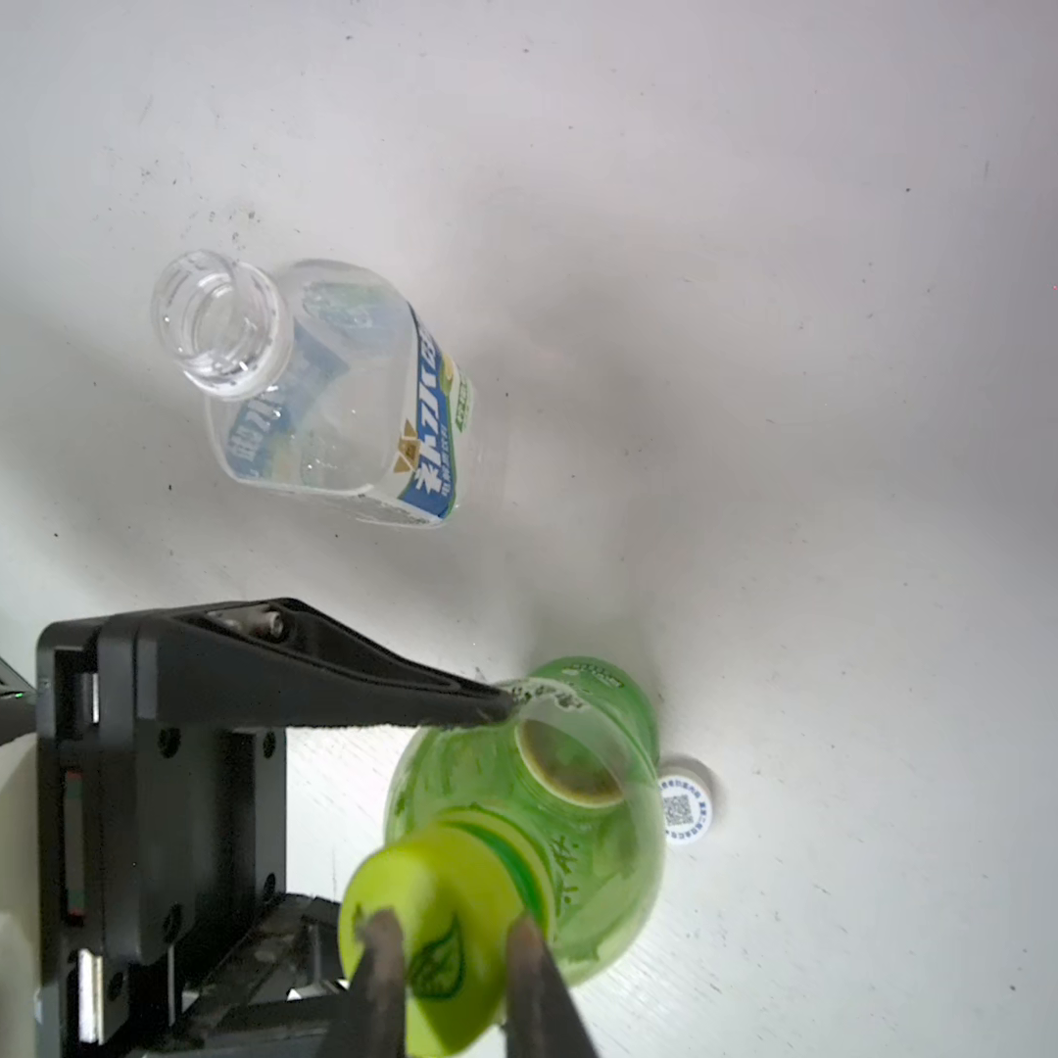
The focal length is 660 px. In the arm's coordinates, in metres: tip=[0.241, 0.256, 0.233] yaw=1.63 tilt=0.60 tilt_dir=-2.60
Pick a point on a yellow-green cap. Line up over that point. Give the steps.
Yellow-green cap: pixel (430, 945)
Going straight down, the gripper lands at: (448, 958)
Gap right in the image ≈ -0.002 m
Gap up in the image ≈ 0.002 m
Image right, in the arm's axes = (cos(yaw), sin(yaw)) = (cos(1.63), sin(1.63)) = (-0.059, 0.998)
Image up, in the arm's axes = (-sin(yaw), cos(yaw)) = (-0.998, -0.059)
Move = gap right · image right + gap up · image up = -0.002 · (-0.059, 0.998) + 0.002 · (-0.998, -0.059) = (-0.002, -0.002) m
Target = tip + move = (0.241, 0.256) + (-0.002, -0.002) = (0.239, 0.254) m
Distance to move = √((-0.002)² + (-0.002)²) = 0.003 m
Lined up before moving (within 0.02 m)? 0.003 < 0.02, so yes
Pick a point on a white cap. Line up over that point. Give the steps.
White cap: pixel (682, 810)
Going straight down, the gripper lands at: (448, 958)
Gap right in the image ≈ 0.040 m
Gap up in the image ≈ -0.031 m (as if seen from straight overhead; perspective puts the point's pixel above the landing spot)
Image right, in the arm's axes = (cos(yaw), sin(yaw)) = (cos(1.63), sin(1.63)) = (-0.059, 0.998)
Image up, in the arm's axes = (-sin(yaw), cos(yaw)) = (-0.998, -0.059)
Move = gap right · image right + gap up · image up = 0.040 · (-0.059, 0.998) + (-0.031) · (-0.998, -0.059) = (0.029, 0.042) m
Target = tip + move = (0.241, 0.256) + (0.029, 0.042) = (0.270, 0.298) m
Distance to move = √(0.029² + 0.042²) = 0.051 m
Lined up before moving (within 0.02 m)? 0.051 ≥ 0.02, so no
